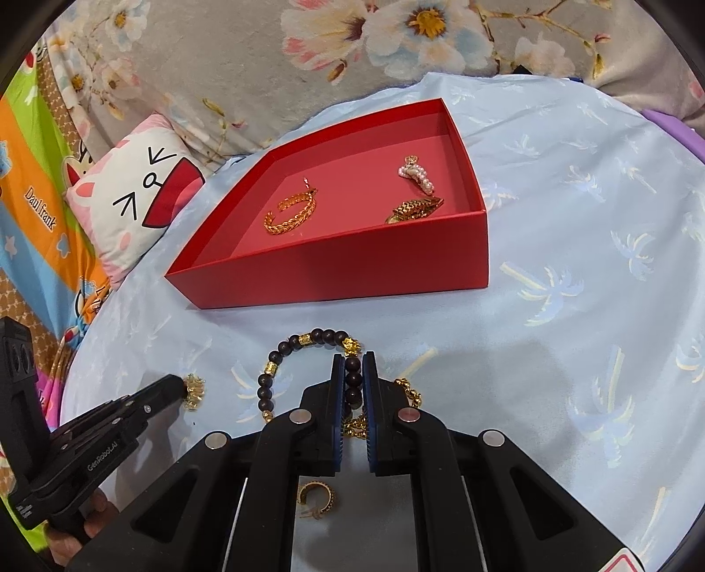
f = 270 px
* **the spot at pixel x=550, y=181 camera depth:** 0.164 meters.
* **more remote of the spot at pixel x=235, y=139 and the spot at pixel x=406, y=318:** The spot at pixel x=235, y=139.
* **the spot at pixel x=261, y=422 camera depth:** 0.133 meters.
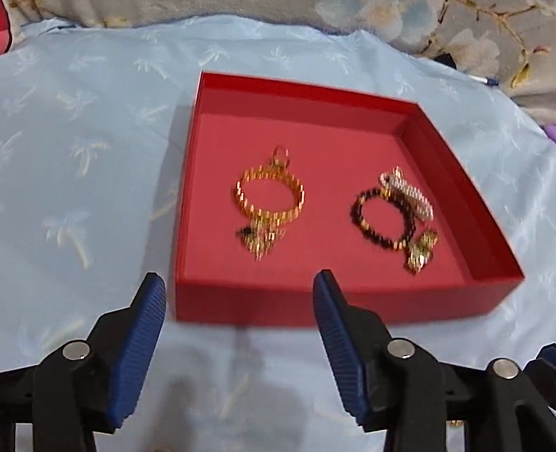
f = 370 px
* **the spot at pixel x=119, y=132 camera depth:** 0.316 meters.
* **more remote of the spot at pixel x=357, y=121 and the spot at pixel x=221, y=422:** The spot at pixel x=357, y=121.
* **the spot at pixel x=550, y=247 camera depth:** 0.343 meters.
